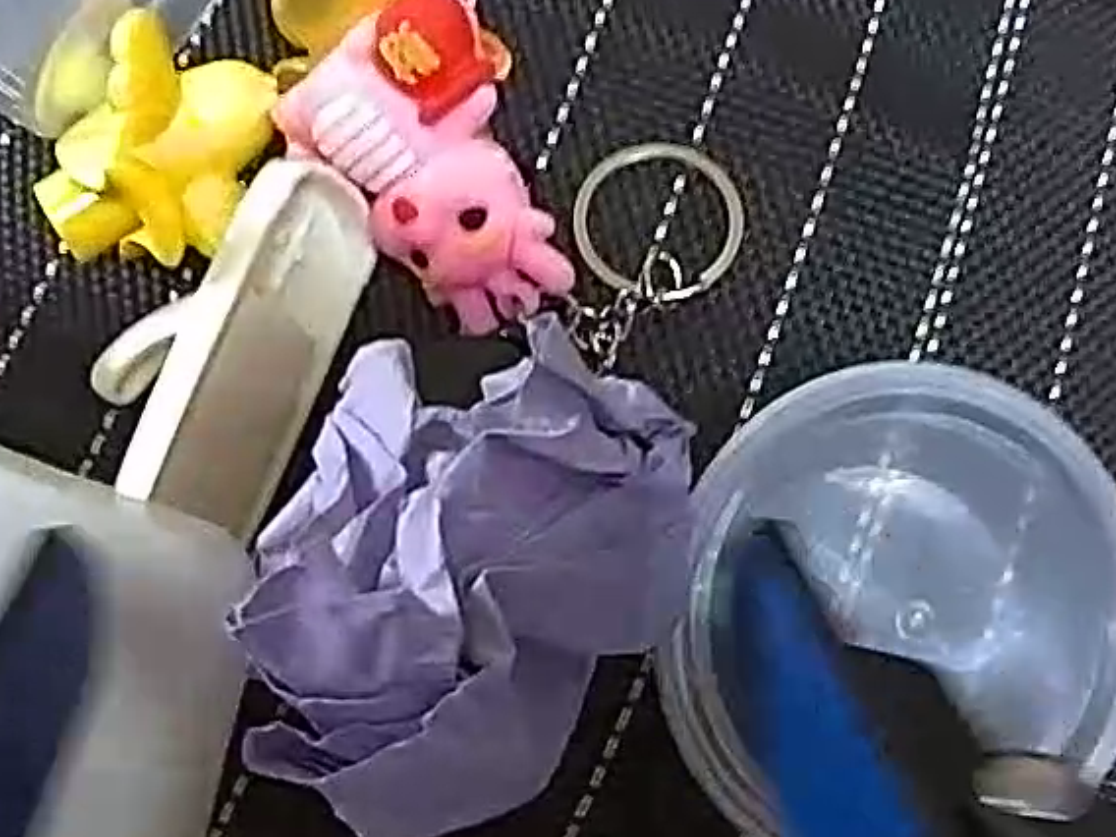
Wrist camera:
[request] Trading the positions of the grey charger and the crumpled purple paper ball, which of them, the crumpled purple paper ball or the grey charger, moves to the left?
[reply] the crumpled purple paper ball
[request] Two claims: the crumpled purple paper ball is to the left of the grey charger, or the crumpled purple paper ball is to the right of the grey charger, from the camera's view. Which direction appears in the false claim: left or right?
[reply] left
